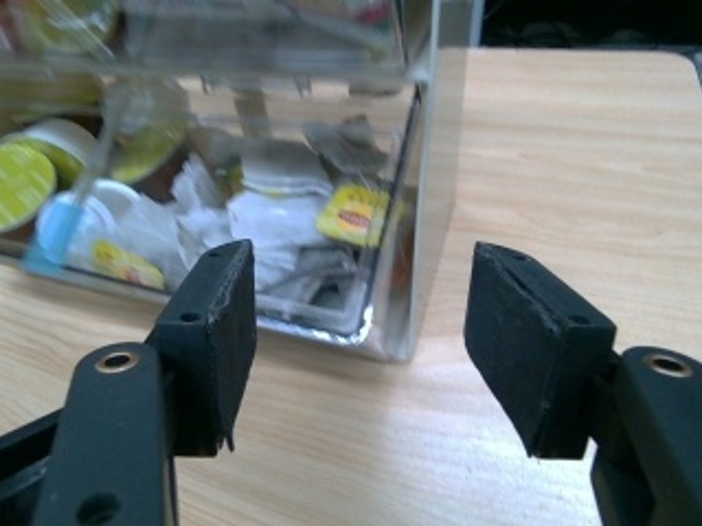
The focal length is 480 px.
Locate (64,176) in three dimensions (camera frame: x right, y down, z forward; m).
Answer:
(-0.147, -0.044, 0.235)

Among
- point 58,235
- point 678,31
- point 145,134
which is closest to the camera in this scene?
point 58,235

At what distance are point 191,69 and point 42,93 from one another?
10.9 cm

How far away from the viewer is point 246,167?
0.218 meters

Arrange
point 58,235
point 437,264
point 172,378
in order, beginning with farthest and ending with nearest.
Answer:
point 437,264
point 58,235
point 172,378

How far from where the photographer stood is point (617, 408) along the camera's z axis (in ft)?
0.227

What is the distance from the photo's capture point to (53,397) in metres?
0.235

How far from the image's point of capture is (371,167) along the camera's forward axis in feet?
0.697

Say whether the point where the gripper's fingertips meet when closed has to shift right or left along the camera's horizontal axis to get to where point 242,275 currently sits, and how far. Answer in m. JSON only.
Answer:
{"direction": "left", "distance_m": 0.023}

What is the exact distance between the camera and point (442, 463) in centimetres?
20.0

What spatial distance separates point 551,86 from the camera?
0.400 m

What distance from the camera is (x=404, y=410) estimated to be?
0.711ft

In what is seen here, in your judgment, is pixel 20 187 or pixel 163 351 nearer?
pixel 163 351

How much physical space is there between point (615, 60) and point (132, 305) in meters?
0.434

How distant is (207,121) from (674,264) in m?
0.257

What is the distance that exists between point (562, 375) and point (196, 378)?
5.6 cm

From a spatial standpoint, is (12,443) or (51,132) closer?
(12,443)

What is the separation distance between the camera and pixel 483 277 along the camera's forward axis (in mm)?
97

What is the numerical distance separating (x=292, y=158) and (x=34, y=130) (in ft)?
0.469

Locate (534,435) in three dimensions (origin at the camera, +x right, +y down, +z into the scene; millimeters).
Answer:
(30, 28, 79)

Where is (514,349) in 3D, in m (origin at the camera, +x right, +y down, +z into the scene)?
(0.028, 0.015, 0.085)

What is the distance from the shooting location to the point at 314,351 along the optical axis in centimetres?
24.2

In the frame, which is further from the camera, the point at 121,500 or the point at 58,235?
the point at 58,235

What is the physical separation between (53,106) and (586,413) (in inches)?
11.18

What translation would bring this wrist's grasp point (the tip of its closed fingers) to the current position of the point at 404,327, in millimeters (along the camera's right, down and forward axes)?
(23, 24, 117)

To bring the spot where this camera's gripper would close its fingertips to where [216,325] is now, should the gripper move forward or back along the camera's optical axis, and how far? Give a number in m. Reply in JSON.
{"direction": "back", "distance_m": 0.040}

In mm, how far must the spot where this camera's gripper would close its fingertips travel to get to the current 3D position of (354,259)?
80
